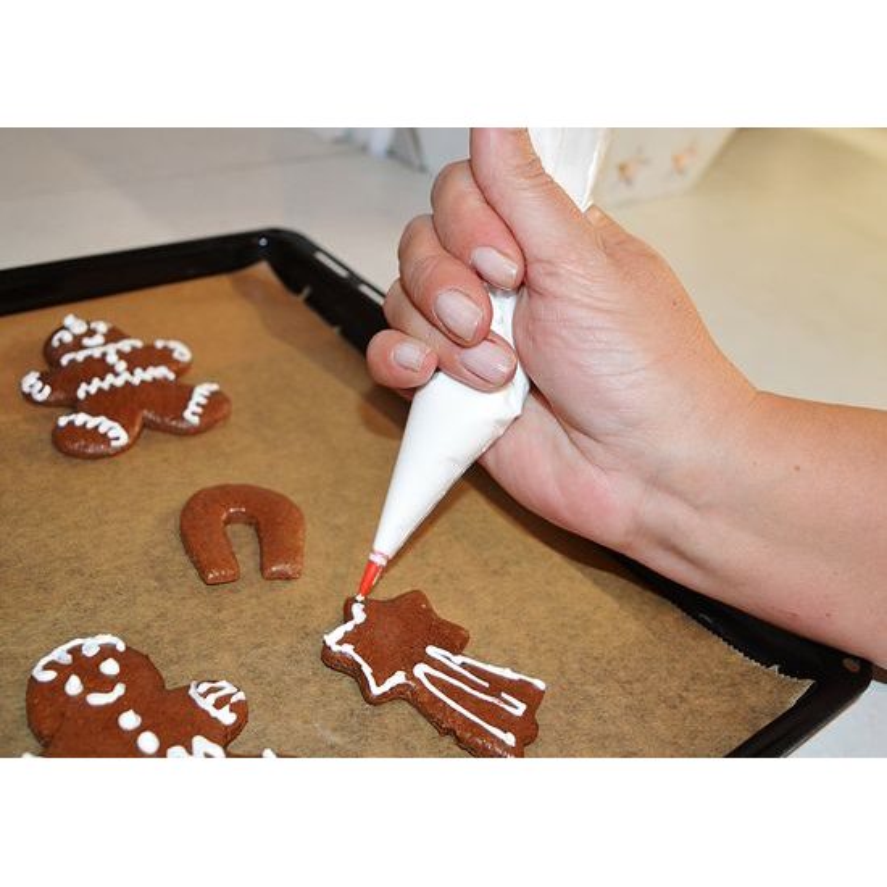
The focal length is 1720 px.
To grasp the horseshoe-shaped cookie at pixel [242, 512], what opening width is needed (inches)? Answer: 1.6
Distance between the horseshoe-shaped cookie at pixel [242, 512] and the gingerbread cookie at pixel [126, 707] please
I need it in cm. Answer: 9.2
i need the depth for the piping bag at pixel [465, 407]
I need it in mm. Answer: 522
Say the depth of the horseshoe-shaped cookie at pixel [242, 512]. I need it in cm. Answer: 55.7
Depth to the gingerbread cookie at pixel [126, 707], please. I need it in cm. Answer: 48.5
